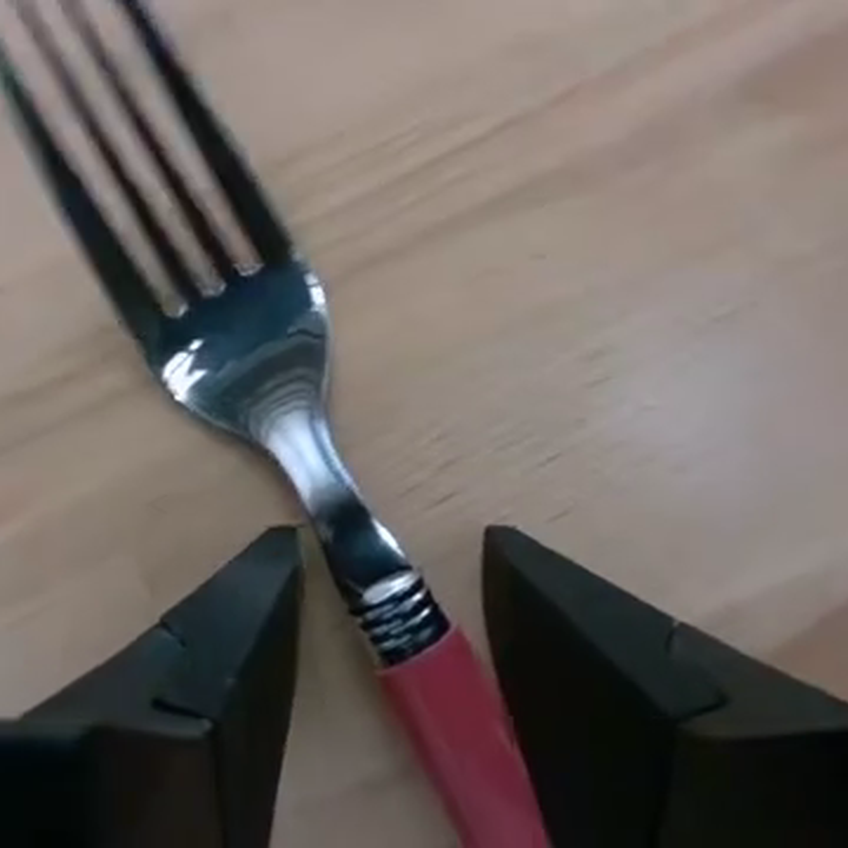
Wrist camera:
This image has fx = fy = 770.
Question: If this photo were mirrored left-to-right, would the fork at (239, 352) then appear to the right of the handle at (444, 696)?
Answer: Yes.

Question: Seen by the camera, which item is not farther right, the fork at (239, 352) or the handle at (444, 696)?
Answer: The fork.

